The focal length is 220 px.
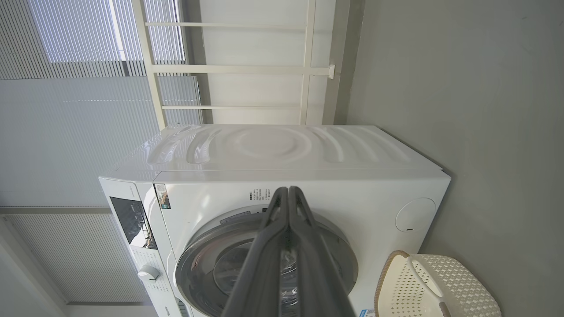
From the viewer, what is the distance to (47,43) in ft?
3.298

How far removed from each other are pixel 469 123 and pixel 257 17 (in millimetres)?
975

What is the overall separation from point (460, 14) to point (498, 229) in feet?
1.549

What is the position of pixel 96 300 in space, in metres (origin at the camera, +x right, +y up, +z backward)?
(-1.609, -1.260, -1.802)

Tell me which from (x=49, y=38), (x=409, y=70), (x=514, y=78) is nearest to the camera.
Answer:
(x=514, y=78)

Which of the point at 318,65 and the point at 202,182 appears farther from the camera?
the point at 318,65

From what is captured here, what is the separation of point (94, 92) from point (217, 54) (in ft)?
2.244

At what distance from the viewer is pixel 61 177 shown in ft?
4.221

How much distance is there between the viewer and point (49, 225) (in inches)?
57.18

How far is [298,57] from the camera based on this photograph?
110.3 centimetres

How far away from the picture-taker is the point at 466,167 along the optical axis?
1.550 ft

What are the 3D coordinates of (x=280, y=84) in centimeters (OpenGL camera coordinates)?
(0.3, 39.0, -115.7)

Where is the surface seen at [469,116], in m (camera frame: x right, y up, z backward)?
(0.418, 0.090, -0.459)

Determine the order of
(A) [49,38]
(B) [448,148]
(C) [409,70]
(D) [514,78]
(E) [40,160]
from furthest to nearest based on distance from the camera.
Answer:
(E) [40,160] → (A) [49,38] → (C) [409,70] → (B) [448,148] → (D) [514,78]

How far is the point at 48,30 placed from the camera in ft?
3.227

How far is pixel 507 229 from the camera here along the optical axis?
38.5 cm

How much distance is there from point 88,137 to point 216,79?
806 mm

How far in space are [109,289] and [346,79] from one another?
2408mm

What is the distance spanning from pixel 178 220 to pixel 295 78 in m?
0.949

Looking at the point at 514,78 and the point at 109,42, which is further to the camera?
the point at 109,42

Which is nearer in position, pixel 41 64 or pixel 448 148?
pixel 448 148

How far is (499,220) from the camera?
0.401m

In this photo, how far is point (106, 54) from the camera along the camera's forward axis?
3.423 ft
